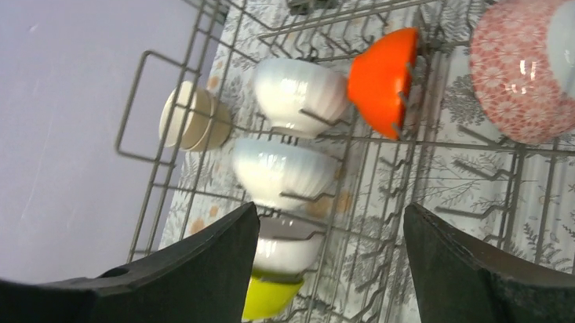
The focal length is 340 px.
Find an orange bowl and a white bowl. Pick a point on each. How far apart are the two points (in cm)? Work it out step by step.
Orange bowl: at (380, 77), depth ≈ 30.4 cm
White bowl: at (297, 85), depth ≈ 34.4 cm
Offset across the image ≈ 7.9 cm
Depth offset = 34.4 − 30.4 = 4.0 cm
Distance = √(offset across the image² + depth offset²) = √(7.9² + 4.0²) = 8.9 cm
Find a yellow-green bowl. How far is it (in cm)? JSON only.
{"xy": [269, 295], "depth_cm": 33.4}
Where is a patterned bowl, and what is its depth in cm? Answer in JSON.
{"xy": [547, 48], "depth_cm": 21.3}
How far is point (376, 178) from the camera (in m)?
0.416
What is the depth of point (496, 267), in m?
0.075
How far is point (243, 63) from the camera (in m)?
0.645
